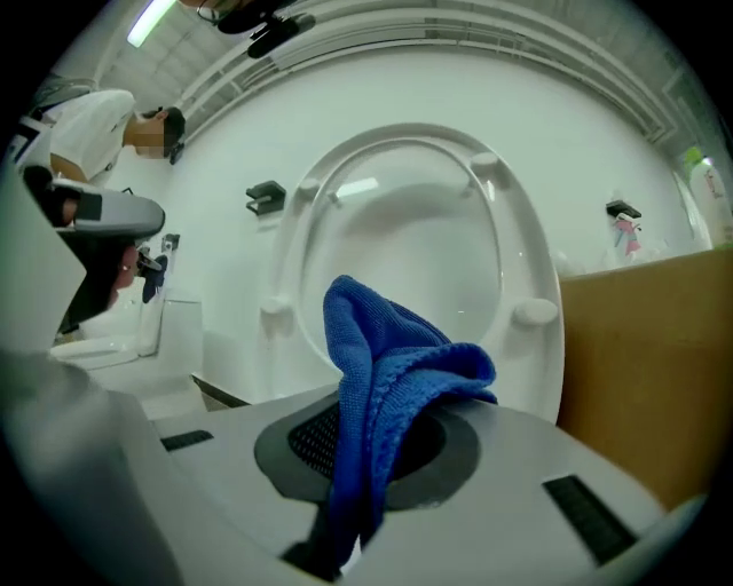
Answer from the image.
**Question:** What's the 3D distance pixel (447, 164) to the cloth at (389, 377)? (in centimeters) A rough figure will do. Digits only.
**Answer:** 36

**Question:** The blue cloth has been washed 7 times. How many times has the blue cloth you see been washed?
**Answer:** 7 times

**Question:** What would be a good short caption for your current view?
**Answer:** Blue cloth before an open toilet

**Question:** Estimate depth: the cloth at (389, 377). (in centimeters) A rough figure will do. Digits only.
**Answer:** 8

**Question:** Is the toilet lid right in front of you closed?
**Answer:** No, it is up.

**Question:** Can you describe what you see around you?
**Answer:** I'm in a white-walled room, with a blue cloth in front of me and a toilet with its seat and lid up. A person in a white top is on the left, near another toilet. A brown surface and a bottle with a green top are on the right.

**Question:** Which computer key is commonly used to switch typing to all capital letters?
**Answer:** Caps Lock

